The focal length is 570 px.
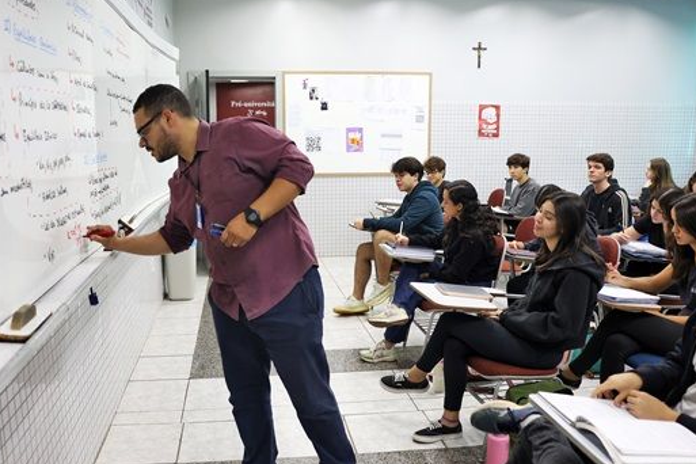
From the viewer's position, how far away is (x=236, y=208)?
1.79 meters

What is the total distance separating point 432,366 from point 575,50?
555cm

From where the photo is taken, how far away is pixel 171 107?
1.74 meters

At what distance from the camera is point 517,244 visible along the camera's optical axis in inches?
156

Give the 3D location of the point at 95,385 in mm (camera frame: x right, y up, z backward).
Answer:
(-1070, -652, -2387)

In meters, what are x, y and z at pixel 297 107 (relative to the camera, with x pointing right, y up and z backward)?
(-0.57, 1.42, -6.43)

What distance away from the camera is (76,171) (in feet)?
6.27

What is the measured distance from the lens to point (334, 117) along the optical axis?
650cm

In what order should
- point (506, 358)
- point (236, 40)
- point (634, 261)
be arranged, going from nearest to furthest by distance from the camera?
point (506, 358)
point (634, 261)
point (236, 40)

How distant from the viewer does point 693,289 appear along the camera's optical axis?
2559mm

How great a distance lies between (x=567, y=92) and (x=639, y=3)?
137 cm

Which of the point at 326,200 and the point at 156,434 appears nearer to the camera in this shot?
the point at 156,434

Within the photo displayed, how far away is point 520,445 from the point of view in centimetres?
185

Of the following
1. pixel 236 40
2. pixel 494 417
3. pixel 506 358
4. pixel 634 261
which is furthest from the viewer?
pixel 236 40

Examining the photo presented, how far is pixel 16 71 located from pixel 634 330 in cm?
258

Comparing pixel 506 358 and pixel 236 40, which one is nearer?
pixel 506 358

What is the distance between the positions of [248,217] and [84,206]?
0.74 metres

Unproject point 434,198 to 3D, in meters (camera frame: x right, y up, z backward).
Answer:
(0.61, 0.23, -4.01)

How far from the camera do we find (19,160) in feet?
4.62

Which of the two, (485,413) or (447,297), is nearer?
(485,413)

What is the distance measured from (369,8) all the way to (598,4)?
278 centimetres

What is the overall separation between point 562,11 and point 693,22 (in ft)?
5.66

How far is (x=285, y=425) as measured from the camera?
2.71 meters
